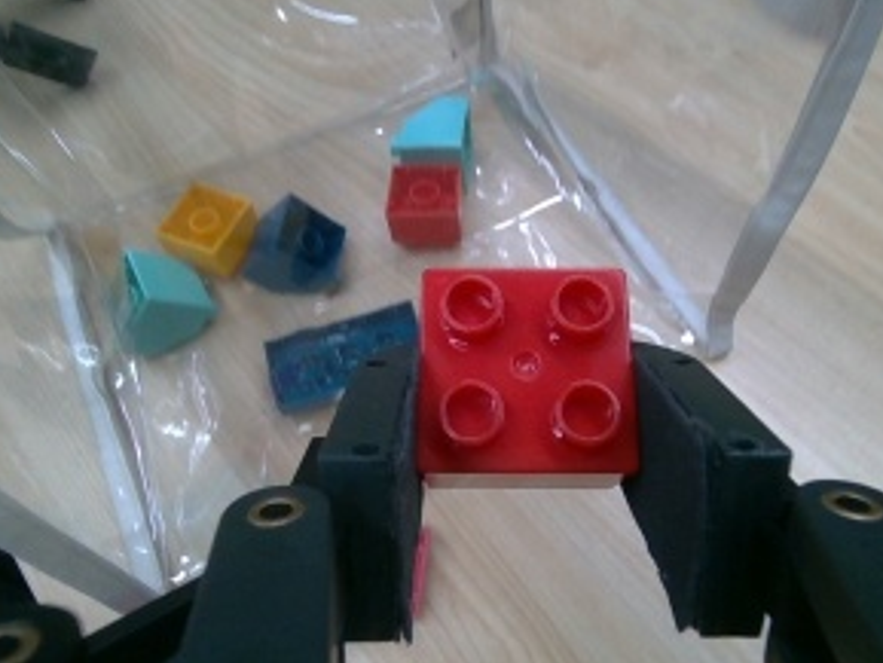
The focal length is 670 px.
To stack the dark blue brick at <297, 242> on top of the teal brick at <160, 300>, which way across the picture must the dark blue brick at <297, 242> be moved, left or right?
left
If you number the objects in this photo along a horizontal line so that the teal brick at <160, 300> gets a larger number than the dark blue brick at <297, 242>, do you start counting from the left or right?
right
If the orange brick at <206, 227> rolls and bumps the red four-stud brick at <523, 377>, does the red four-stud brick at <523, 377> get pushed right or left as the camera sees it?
right
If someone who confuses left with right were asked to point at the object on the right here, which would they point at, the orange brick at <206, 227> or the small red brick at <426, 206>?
the orange brick
